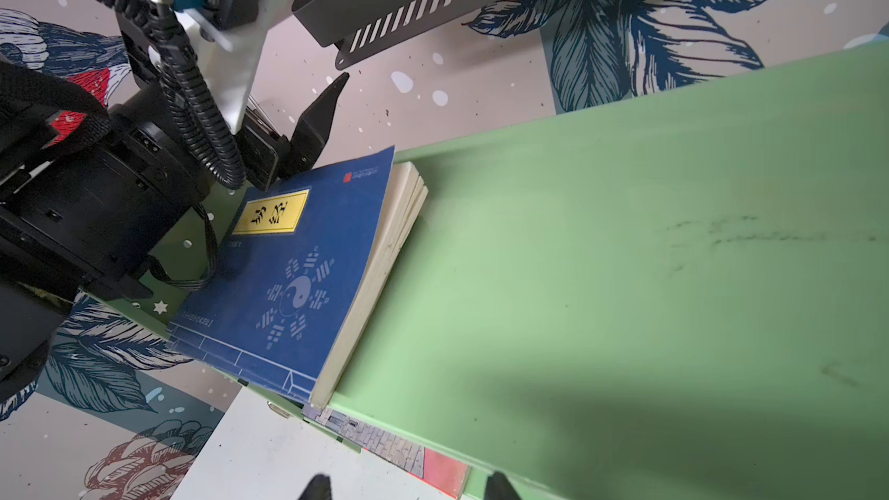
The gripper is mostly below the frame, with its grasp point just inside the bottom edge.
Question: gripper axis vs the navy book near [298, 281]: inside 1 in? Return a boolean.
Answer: false

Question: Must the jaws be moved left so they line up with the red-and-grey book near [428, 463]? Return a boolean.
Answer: false

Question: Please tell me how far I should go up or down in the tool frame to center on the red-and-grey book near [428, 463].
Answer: 15.8 cm down

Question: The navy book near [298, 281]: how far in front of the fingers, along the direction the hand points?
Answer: approximately 12.6 cm

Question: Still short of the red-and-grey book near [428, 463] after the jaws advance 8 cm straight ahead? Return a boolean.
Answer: true

